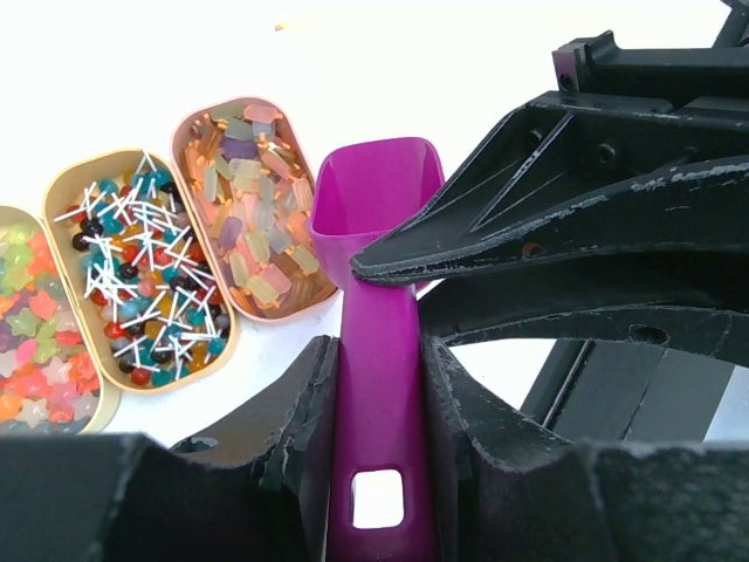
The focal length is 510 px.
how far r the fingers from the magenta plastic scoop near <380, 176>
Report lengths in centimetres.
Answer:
9.6 cm
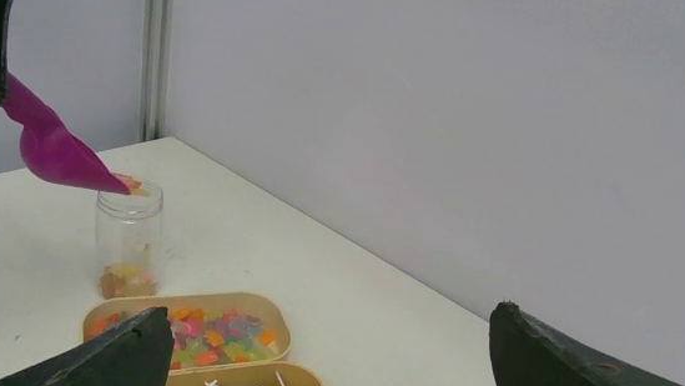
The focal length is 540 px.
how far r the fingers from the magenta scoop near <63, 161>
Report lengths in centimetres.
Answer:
35.4 cm
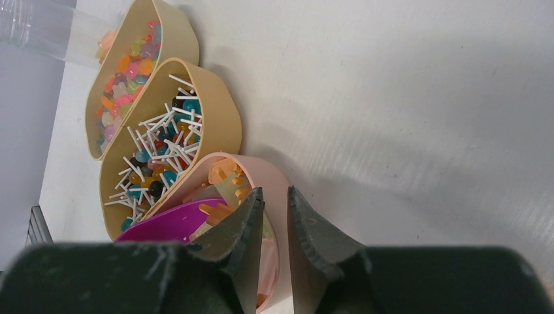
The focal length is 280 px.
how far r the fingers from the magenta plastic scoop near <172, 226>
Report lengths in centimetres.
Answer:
10.7 cm
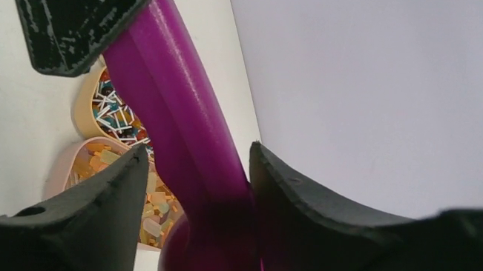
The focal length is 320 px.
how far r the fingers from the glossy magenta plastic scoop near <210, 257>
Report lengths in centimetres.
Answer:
5.5 cm
